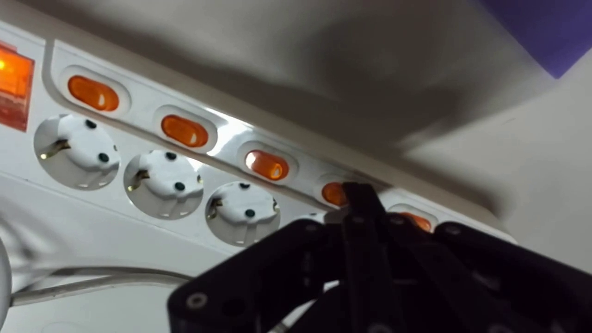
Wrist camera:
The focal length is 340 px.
Point to a small orange switch. It may not be in the frame, in which case answer "absent".
column 333, row 194

Find the off-white power strip and give the pixel. It may not be in the frame, in which case answer "absent".
column 222, row 162

